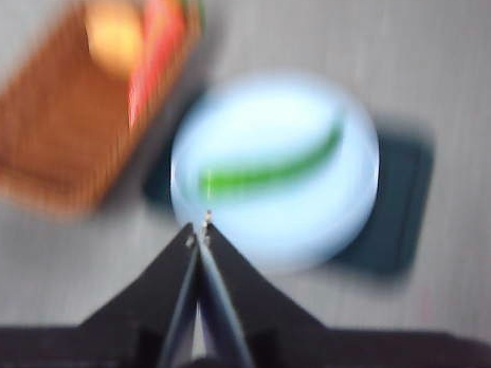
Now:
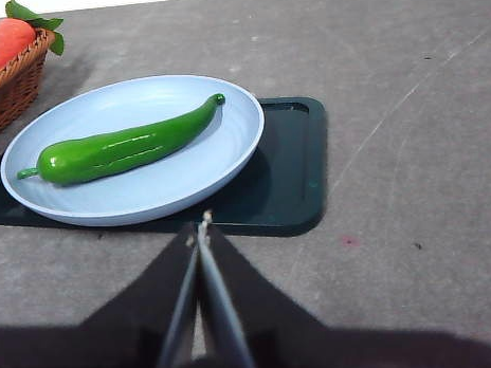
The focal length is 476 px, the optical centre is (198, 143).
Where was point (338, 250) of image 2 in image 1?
[418, 303]
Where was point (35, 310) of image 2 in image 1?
hidden
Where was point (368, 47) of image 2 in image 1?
out of view
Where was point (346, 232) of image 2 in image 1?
[428, 287]
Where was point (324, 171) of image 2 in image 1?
[422, 221]
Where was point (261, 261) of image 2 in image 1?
[359, 300]
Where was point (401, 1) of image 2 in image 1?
out of view
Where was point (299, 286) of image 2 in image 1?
[384, 327]
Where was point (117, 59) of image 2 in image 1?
[247, 29]
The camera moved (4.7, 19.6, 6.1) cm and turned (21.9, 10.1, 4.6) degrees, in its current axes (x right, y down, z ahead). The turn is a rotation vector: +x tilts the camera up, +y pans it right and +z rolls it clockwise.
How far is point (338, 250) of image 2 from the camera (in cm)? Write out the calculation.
Same point in image 1: (418, 303)
Lens distortion: small
Corrected for the turn = (418, 303) rotated by (-21.9, -10.1, -4.6) degrees = (380, 506)
Disparity in y = 506 - 250 = 256 px
Pixels from centre = 506 - 143 = 363 px
Depth = (focal length · move down - pixels from centre · move ahead) / disparity = (476 · 19.6 - 363 · 6.1) / 256 = (9329.6 - 2214.3) / 256 = 7115.3 / 256 = 27.8 cm
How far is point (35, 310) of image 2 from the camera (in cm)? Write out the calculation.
Same point in image 1: hidden, so can't triangulate
Depth ≈ 27.4 cm
